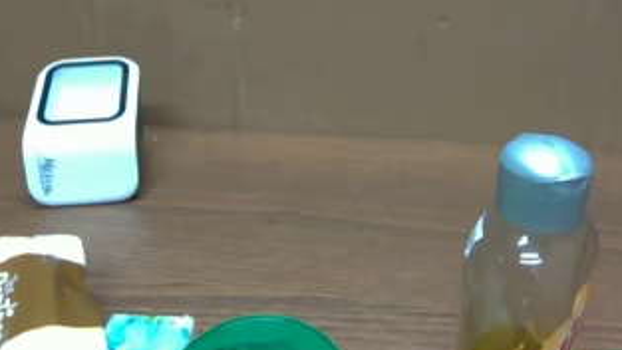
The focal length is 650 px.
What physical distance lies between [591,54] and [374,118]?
7.78 inches

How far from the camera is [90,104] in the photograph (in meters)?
0.522

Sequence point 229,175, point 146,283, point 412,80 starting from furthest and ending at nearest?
point 412,80, point 229,175, point 146,283

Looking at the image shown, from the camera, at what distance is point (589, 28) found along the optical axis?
0.554m

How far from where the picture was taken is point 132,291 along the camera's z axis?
1.375 feet

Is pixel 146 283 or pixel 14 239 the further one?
pixel 146 283

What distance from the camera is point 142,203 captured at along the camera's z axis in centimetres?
52.2

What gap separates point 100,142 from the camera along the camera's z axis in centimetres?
49.6

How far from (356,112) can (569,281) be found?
412mm

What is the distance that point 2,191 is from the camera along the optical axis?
53.9 centimetres

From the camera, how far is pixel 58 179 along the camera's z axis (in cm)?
50.3

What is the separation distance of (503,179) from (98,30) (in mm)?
517

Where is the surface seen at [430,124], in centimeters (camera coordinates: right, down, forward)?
(11.3, -4.9, 62.0)

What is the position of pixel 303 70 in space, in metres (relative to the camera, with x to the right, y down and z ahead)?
(-0.009, -0.101, 0.617)

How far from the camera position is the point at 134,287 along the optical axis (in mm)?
421

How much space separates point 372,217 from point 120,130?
21.0 centimetres

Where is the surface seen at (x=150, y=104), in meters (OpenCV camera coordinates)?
(-0.169, -0.074, 0.663)

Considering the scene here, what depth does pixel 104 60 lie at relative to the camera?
56.1 cm

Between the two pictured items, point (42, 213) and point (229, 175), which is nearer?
point (42, 213)

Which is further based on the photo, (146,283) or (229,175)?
(229,175)

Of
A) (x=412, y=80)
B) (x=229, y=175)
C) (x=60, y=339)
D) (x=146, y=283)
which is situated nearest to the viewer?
(x=60, y=339)

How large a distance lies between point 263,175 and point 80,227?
16.1 cm

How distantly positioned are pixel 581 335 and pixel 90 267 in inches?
12.41
